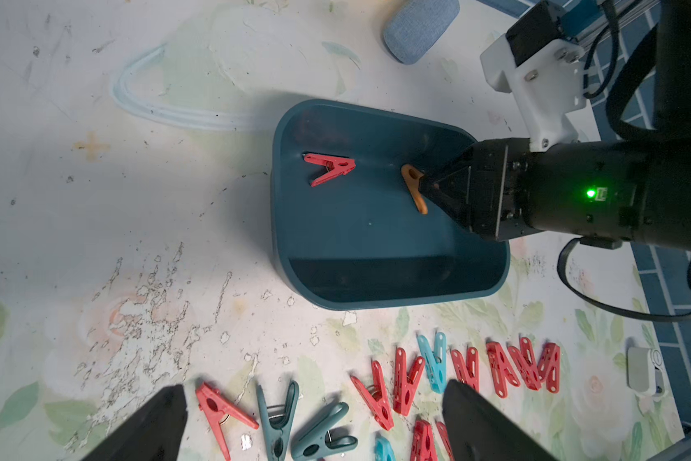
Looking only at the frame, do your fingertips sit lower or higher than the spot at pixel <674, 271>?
Lower.
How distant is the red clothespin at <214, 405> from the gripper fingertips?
Around 161 mm.
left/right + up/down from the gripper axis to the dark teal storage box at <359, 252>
48 mm right / 63 mm down.
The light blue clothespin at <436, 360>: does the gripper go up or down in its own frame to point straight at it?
Down.
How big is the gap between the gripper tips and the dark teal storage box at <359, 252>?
Around 203 mm.
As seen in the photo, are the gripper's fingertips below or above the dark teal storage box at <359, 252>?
Below.
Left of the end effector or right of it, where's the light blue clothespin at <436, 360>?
Right.
